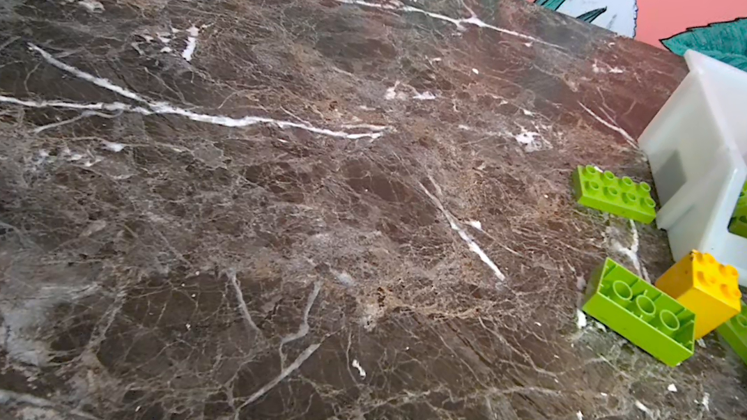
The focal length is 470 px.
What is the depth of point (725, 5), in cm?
58.3
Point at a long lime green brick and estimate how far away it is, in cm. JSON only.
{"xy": [624, 302], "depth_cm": 28.5}
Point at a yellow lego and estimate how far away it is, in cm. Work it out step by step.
Position in the image: (698, 278)
Endpoints: (684, 306), (734, 267)
Size in pixels = sqrt((734 - 684)^2 + (306 - 267)^2) = 63 px
Real size ≈ 4.1 cm
Depth = focal length * real size / size in pixels = 470 * 4.1 / 63 = 30.6 cm
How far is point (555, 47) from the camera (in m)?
0.504
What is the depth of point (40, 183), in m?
0.245
